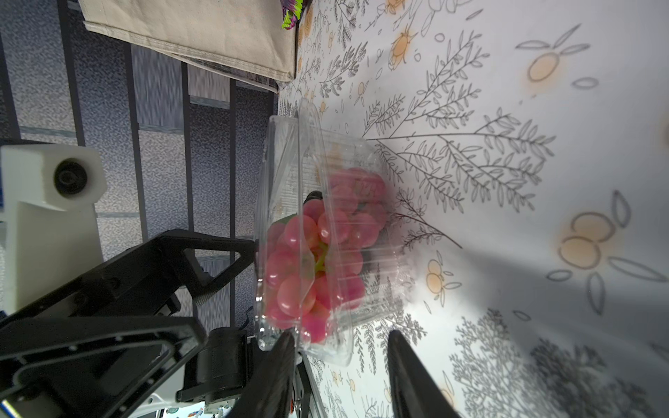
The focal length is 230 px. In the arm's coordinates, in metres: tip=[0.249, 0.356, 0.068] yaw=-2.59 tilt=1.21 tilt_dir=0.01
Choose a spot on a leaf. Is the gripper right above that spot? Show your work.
Leaf: pixel (596, 288)
Spot straight below the gripper: (443, 321)
Offset right in the picture ≈ 0.055 m
Offset up in the picture ≈ 0.028 m
Picture right, in the arm's axes = (cos(yaw), sin(yaw)) = (cos(-2.59), sin(-2.59)) = (-0.852, -0.524)
Picture up, in the arm's axes = (-sin(yaw), cos(yaw)) = (0.524, -0.852)
Move = offset right · picture right + offset up · picture up = 0.055 · (-0.852, -0.524) + 0.028 · (0.524, -0.852) = (-0.032, -0.053) m
New position = tip + move = (0.249, 0.356) + (-0.032, -0.053) = (0.217, 0.303) m
Length of the move = √((-0.032)² + (-0.053)²) = 0.062 m
Lined up (within 0.02 m)? 0.062 ≥ 0.02, so no
